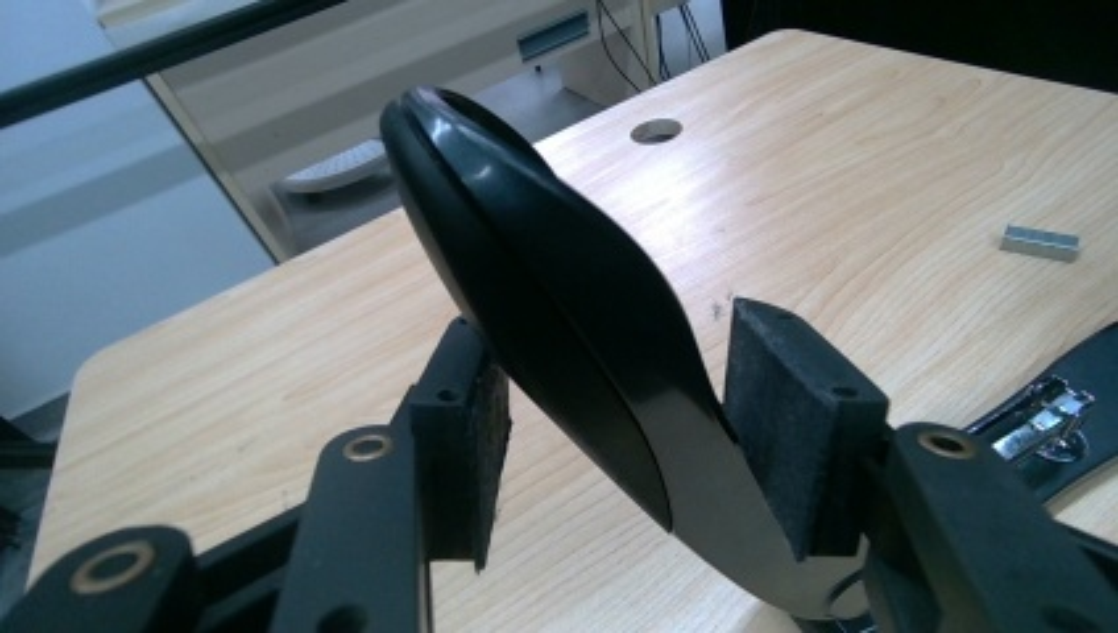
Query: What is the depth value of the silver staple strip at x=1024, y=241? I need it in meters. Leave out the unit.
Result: 0.332
